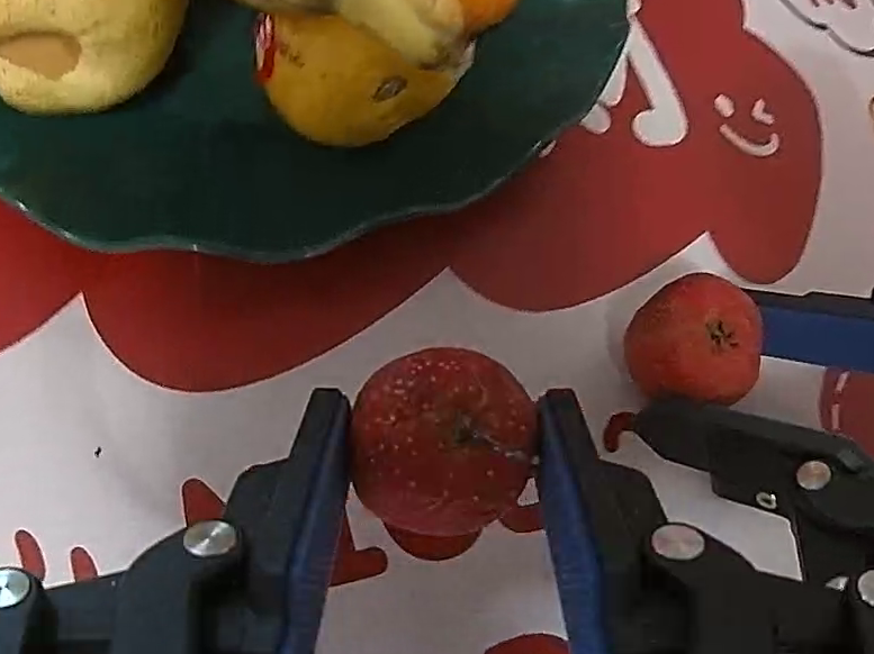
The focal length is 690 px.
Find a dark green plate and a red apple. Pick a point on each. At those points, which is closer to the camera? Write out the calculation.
Dark green plate: pixel (195, 167), depth ≈ 16.7 cm
Red apple: pixel (444, 426), depth ≈ 10.4 cm
Compare the depths: 10.4 < 16.7
Closer: red apple
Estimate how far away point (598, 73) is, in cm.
18.4
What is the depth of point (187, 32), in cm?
19.0
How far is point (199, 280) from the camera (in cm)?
16.7
